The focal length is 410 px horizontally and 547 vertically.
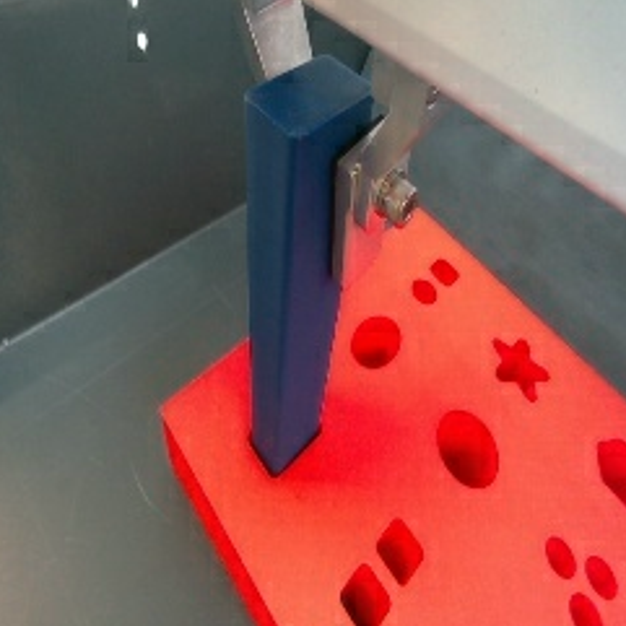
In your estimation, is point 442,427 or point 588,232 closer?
point 442,427

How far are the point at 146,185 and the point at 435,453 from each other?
0.813 ft

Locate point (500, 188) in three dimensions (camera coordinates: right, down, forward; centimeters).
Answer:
(16.3, -8.1, 35.3)

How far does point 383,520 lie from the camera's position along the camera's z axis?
0.20m

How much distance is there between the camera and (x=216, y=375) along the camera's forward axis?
22.5 centimetres

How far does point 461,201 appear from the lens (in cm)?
36.8

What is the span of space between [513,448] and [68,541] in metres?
0.25

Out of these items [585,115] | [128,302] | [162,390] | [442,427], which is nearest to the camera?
[585,115]

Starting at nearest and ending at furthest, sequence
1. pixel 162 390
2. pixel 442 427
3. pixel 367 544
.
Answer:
pixel 367 544
pixel 442 427
pixel 162 390

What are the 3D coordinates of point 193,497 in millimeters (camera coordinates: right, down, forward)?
(-66, 76, 221)

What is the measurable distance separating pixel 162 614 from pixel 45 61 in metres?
0.25

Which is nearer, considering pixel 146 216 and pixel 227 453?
pixel 227 453

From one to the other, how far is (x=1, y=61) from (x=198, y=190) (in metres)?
0.14

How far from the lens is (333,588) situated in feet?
0.59

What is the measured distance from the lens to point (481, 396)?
244mm

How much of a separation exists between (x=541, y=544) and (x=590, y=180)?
7.25 inches

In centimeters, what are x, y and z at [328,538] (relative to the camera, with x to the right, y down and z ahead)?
(0.7, 8.0, 19.0)

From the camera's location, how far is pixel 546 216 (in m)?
0.33

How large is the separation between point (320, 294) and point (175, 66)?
220 millimetres

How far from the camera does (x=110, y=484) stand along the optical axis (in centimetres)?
23.5

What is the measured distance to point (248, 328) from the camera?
0.30m

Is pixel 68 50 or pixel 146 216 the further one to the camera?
pixel 146 216

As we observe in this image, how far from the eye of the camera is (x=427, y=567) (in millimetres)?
190
